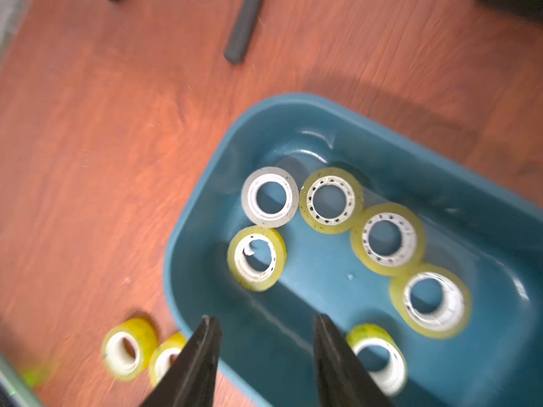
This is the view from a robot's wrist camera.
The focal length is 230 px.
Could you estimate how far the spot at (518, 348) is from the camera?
Depth: 156 mm.
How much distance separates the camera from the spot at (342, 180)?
Looks like 176 mm.
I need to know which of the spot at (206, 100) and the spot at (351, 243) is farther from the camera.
The spot at (206, 100) is the more distant one.
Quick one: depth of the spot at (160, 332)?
It's 224 mm away.
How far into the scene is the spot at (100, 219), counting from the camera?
Around 242 mm.
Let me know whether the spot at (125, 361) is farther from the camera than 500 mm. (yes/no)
No
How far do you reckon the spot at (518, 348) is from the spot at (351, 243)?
It comes to 125 mm.
